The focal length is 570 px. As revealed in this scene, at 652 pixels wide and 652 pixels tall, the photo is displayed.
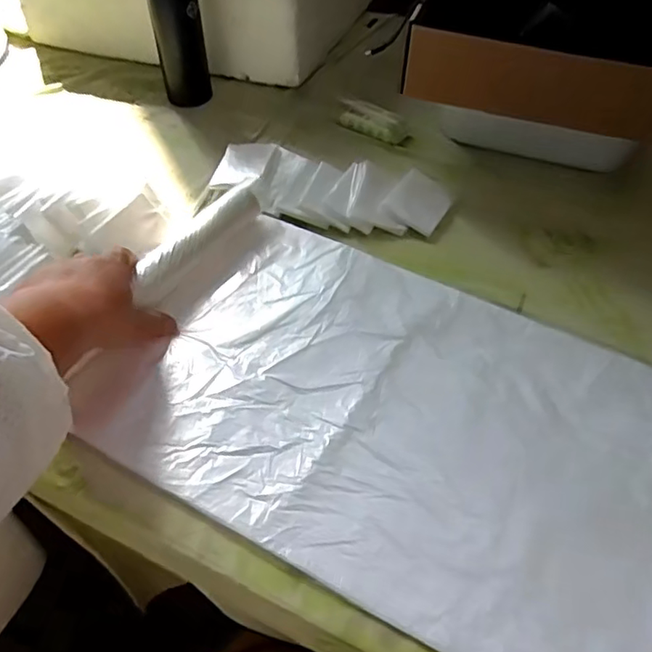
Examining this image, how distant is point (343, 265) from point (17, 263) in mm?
312

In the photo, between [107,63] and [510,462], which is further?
[107,63]

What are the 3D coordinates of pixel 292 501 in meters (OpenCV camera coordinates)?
(-0.026, 0.134, 0.440)

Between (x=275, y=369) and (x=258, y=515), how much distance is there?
0.440ft

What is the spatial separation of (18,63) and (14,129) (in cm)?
22.7

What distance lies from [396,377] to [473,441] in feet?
0.284

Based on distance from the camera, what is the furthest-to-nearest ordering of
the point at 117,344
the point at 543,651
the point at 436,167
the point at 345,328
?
1. the point at 436,167
2. the point at 345,328
3. the point at 117,344
4. the point at 543,651

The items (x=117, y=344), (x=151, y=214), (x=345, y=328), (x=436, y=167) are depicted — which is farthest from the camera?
(x=436, y=167)

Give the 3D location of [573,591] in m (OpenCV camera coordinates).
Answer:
(0.172, 0.185, 0.401)

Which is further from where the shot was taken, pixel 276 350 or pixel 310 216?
pixel 310 216

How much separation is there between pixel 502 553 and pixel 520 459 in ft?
0.262

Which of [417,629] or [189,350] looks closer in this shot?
[417,629]

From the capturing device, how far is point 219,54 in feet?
2.716

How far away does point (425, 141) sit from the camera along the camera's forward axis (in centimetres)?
76.4

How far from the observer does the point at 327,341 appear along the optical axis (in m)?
0.537

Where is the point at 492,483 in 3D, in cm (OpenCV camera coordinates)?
(13.1, 12.4, 45.2)

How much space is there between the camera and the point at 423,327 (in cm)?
54.7

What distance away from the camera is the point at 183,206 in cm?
65.5

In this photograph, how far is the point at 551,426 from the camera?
0.484 metres

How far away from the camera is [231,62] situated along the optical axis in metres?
0.831

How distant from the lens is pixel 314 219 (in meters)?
0.638

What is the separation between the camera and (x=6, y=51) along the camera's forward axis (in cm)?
91.8

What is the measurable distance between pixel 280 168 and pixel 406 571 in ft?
1.515
